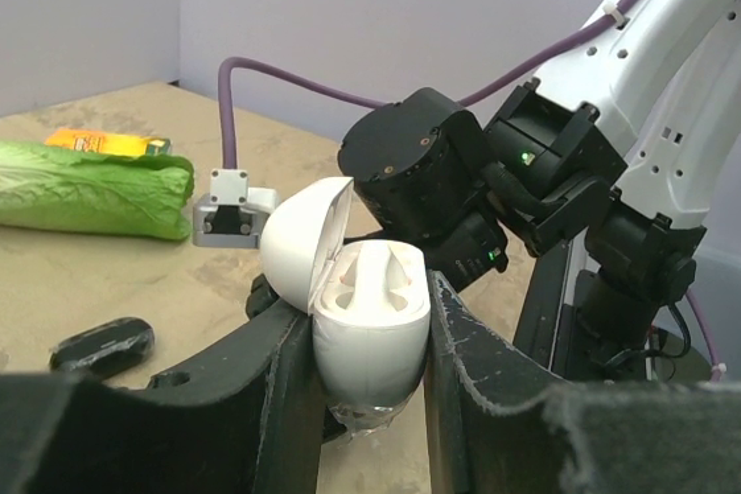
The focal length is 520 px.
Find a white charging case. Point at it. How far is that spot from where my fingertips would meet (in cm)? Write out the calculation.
Where the fingertips would meet: at (377, 286), depth: about 14.8 cm
White charging case: at (363, 289), depth: about 10.3 cm
Forward = object depth - fingertip depth = 10.3 - 14.8 = -4.5 cm
Right of the fingertips: about 0.0 cm
Down from the fingertips: about -0.7 cm
Total distance = sqrt(forward^2 + right^2 + down^2) = sqrt((-4.5)^2 + 0.0^2 + (-0.7)^2) = 4.6 cm
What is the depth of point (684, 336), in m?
0.53
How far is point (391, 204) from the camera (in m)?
0.26
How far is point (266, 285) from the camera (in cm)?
29.1
